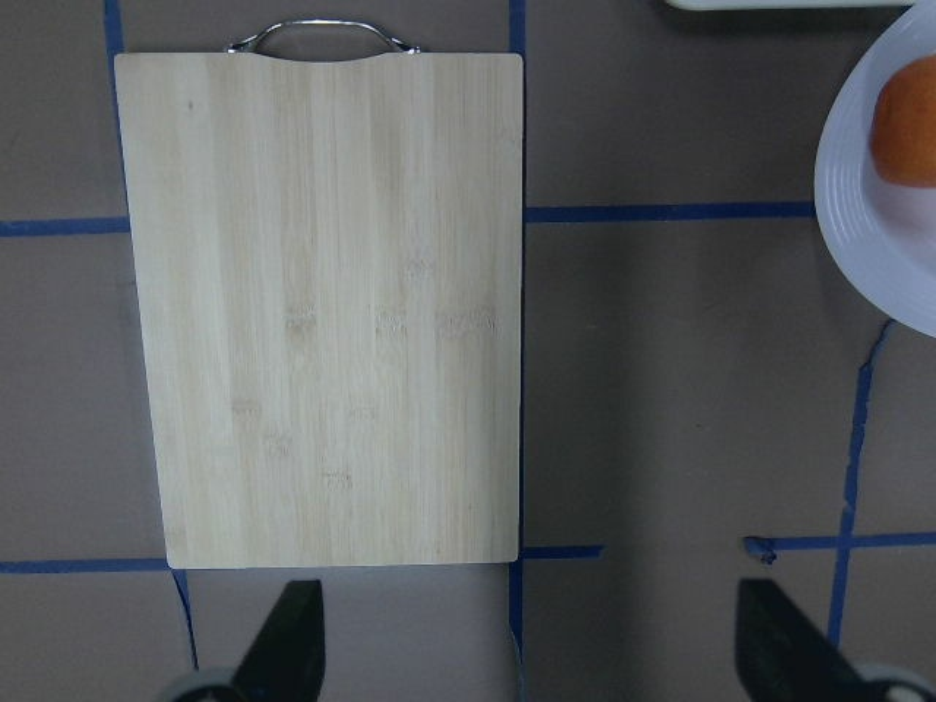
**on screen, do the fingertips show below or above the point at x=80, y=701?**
above

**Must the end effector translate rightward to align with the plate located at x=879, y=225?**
yes

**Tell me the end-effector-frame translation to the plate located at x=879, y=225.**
right by 24.8 centimetres, up by 10.8 centimetres, forward by 29.2 centimetres

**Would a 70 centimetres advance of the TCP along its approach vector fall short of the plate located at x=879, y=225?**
no

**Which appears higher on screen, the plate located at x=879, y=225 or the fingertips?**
the plate located at x=879, y=225

